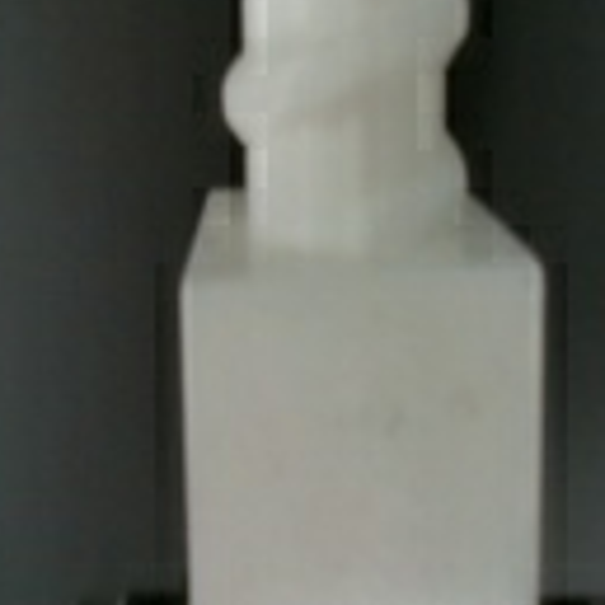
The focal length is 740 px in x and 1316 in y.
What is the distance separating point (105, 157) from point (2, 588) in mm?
47

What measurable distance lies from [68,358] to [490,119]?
0.219 feet

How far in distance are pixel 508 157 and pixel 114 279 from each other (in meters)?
0.059

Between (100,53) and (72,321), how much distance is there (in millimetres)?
24

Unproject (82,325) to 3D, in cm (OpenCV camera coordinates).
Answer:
(-3.4, 0.2, 11.4)

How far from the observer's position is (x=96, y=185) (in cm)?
11.0

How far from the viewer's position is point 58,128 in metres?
0.109

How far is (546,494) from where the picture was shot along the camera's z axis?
0.365ft

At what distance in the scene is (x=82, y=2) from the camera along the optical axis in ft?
0.342

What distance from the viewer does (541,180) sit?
103mm

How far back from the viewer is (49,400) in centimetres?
11.7

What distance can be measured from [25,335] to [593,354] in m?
0.085

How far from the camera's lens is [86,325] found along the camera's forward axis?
114mm

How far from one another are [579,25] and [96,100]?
0.068m

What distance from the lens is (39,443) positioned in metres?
0.119

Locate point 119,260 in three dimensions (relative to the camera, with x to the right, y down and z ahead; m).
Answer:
(-0.028, -0.004, 0.112)

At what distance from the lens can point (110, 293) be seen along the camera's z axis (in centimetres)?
11.3

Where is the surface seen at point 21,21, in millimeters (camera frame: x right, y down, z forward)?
(-40, -23, 106)
